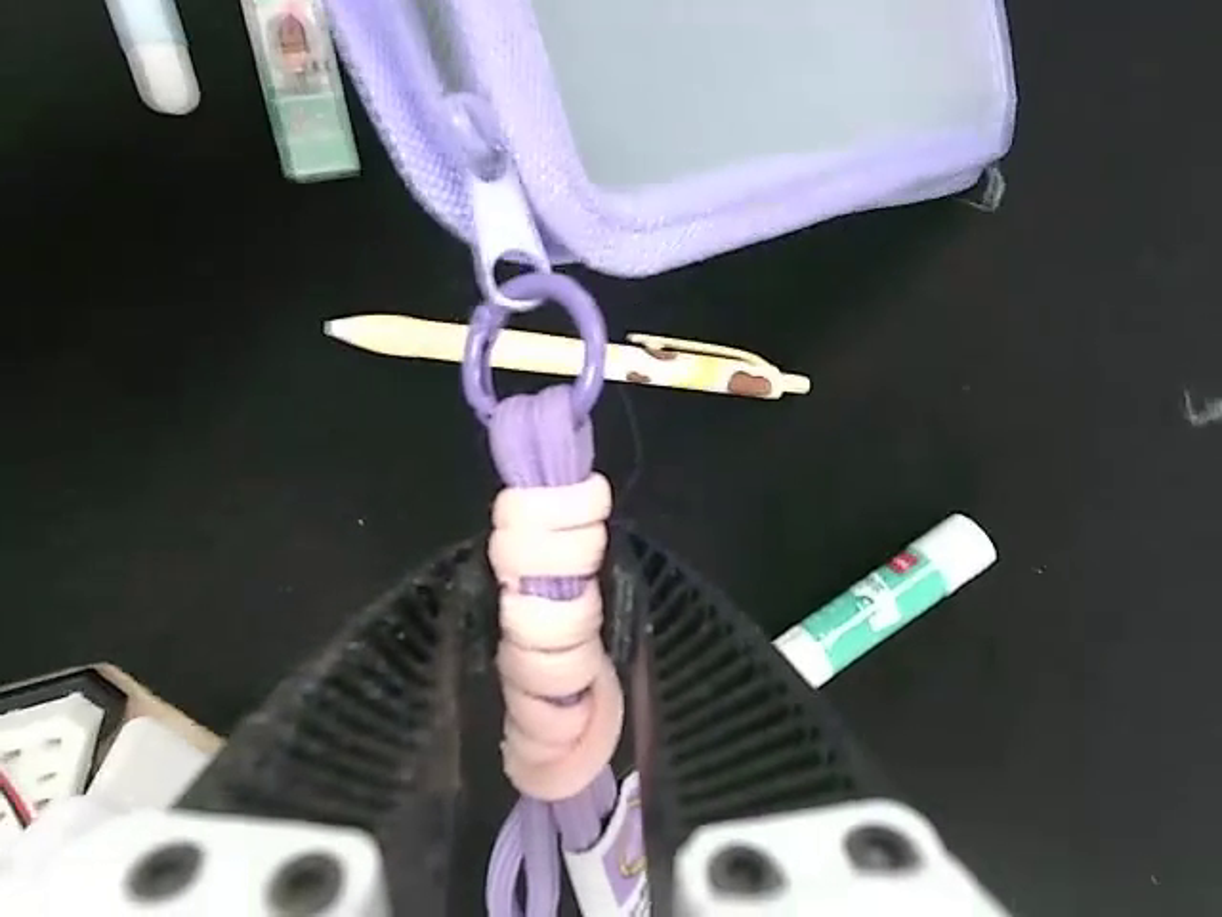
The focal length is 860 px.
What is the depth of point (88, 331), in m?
0.229
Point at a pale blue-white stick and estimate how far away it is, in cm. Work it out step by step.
Pixel: (155, 46)
Edges: (128, 63), (188, 44)
Size in the image = √((188 - 128)² + (63 - 44)²) = 63 px
Actual size ≈ 1.5 cm
Depth = focal length · actual size / size in the image = 860 · 1.5 / 63 = 20.5 cm
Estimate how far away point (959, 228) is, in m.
0.295
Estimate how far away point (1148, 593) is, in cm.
34.1
